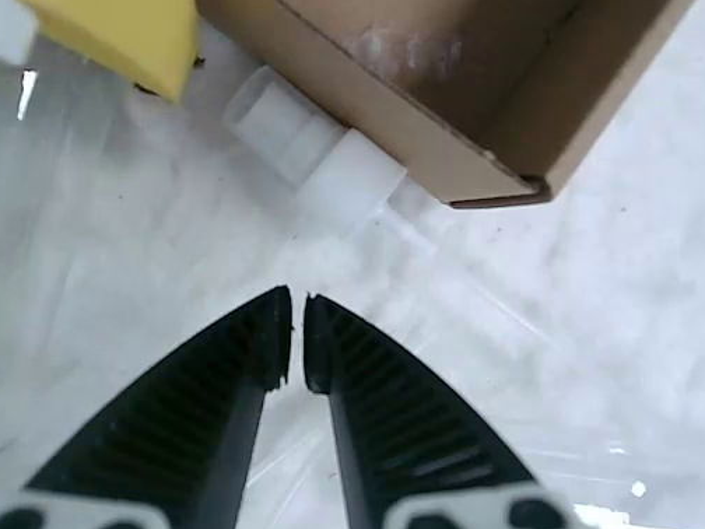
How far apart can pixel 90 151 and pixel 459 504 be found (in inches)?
4.78

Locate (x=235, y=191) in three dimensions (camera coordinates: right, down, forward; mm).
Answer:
(-30, -19, 162)

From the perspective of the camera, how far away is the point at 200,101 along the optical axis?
16.0 cm

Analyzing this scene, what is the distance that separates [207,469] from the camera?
90mm

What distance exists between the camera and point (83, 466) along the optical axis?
8.5cm

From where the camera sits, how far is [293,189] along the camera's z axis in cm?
16.4

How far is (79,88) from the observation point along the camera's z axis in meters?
0.153

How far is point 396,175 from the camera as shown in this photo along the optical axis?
0.527 feet

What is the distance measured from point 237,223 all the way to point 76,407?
60 mm

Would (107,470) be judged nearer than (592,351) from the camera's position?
Yes

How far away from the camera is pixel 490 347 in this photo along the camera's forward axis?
0.616 feet

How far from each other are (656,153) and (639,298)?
4.6 centimetres

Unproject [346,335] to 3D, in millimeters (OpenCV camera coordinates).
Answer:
(-1, 14, 126)

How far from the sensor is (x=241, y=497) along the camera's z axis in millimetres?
112

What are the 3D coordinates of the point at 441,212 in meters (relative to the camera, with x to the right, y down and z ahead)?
(0.025, -0.015, 0.180)

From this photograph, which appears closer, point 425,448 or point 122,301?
point 425,448

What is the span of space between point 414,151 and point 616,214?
83mm

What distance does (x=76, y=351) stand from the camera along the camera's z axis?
0.155 metres

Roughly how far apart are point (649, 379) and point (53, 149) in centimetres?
18.3

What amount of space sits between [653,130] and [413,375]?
135mm
